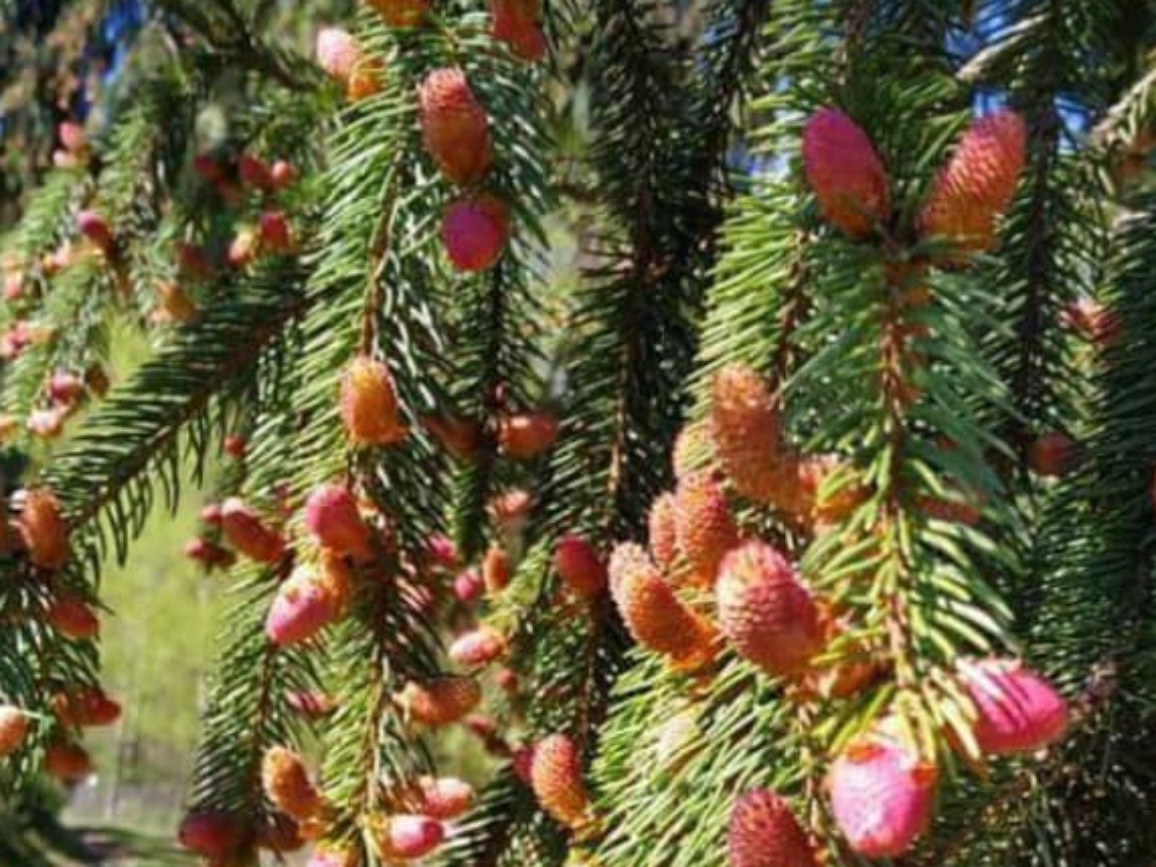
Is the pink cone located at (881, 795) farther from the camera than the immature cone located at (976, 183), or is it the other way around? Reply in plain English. The immature cone, I'd say.
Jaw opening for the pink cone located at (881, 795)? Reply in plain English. 1.8 centimetres wide.
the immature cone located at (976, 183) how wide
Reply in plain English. I'd put it at 1.3 centimetres.
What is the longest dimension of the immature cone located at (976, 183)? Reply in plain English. 2.6 centimetres, roughly.
